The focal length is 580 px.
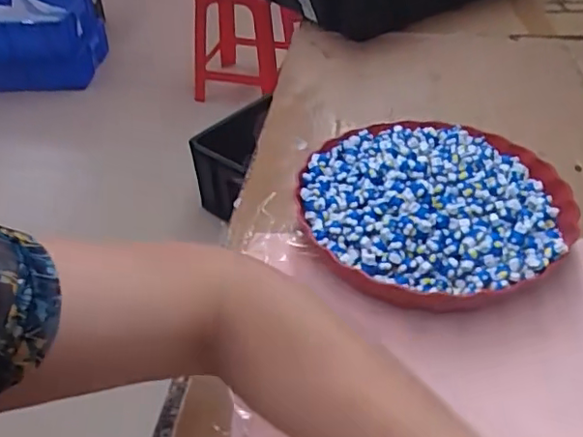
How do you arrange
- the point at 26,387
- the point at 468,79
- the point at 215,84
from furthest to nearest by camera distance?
the point at 215,84, the point at 468,79, the point at 26,387

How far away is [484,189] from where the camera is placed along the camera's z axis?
510 mm

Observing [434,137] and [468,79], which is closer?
[434,137]

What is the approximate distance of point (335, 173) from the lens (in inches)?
22.13

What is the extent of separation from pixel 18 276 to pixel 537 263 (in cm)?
38.5

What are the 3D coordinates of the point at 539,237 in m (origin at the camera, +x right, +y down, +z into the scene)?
(0.208, 0.016, 0.492)

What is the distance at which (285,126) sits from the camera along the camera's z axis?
732 millimetres

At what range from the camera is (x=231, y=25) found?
8.646 ft

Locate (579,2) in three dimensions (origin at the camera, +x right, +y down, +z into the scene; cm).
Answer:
(51.9, -39.0, 105.7)

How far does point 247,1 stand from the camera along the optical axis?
2.305 metres

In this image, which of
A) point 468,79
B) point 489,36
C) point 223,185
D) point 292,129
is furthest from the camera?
point 223,185

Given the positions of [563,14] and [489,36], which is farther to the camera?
[563,14]

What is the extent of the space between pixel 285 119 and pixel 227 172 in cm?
98.2

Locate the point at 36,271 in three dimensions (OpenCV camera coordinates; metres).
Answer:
(-0.112, 0.023, 0.250)

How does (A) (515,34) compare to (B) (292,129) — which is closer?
(B) (292,129)

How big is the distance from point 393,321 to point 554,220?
0.175m

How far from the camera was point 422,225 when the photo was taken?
48.3 cm

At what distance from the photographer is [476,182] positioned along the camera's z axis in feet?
1.693

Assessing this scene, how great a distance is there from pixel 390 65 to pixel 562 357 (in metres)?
0.512

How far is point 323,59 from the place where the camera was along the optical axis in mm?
879

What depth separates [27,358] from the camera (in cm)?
24.5

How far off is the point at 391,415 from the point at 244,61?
2.728m
